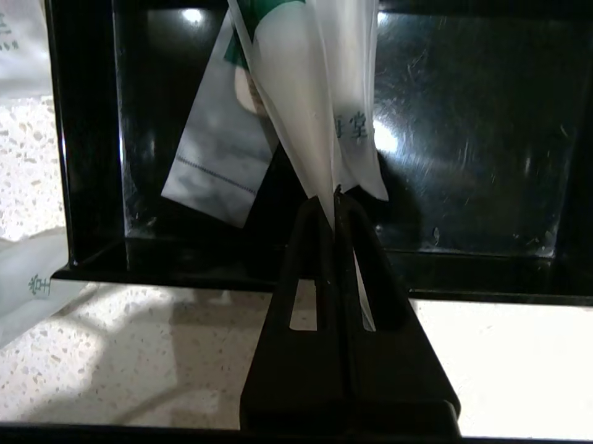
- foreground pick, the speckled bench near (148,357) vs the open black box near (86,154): The open black box.
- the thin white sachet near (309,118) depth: 13.8cm.
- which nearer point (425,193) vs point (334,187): Point (334,187).
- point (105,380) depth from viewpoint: 21.9cm.
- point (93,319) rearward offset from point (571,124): 4.7cm.
